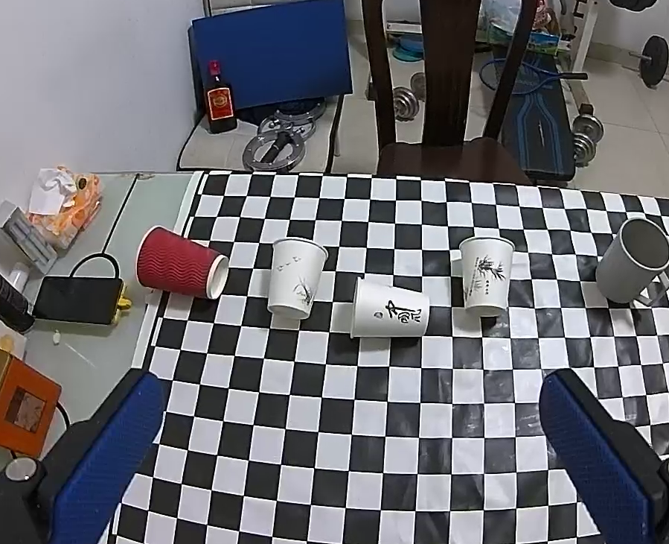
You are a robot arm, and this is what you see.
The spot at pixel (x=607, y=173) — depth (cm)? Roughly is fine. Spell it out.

One hundred fifty-six centimetres.

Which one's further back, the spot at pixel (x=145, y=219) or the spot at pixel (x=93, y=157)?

The spot at pixel (x=93, y=157).

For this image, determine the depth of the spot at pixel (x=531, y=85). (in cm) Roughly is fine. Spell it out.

One hundred fifty-nine centimetres.

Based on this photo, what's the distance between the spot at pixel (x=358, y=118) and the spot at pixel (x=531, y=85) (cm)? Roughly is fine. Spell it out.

Seventy-three centimetres.

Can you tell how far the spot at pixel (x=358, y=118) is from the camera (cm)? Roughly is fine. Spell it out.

One hundred seventy-eight centimetres.

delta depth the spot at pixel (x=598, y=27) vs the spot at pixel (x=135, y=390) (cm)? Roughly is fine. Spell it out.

One hundred seventy-five centimetres.

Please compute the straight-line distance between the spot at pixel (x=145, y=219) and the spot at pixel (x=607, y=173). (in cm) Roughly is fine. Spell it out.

One hundred sixty-seven centimetres.

